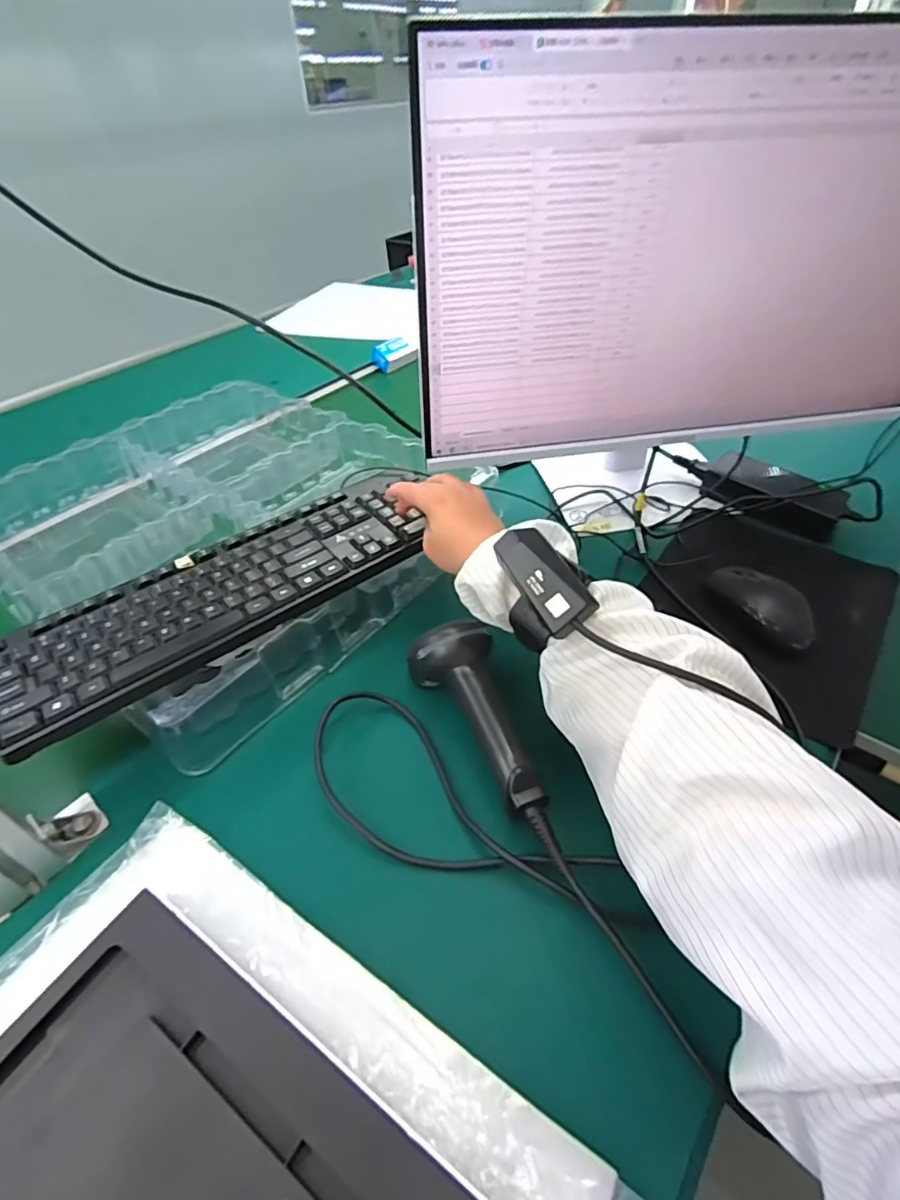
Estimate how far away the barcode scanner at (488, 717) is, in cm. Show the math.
Edges: (449, 622), (516, 815)
Real size ~ 15.3 cm
Size in pixels = sqrt((516 - 449)**2 + (815 - 622)**2) = 204 px
Focal length ~ 560 px
Depth = focal length * real size / size in pixels = 560 * 15.3 / 204 = 42.0 cm
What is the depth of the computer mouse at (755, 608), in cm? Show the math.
Edges: (718, 568), (813, 644)
Real size ~ 11.4 cm
Size in pixels = sqrt((813 - 718)**2 + (644 - 568)**2) = 122 px
Depth = focal length * real size / size in pixels = 560 * 11.4 / 122 = 52.3 cm
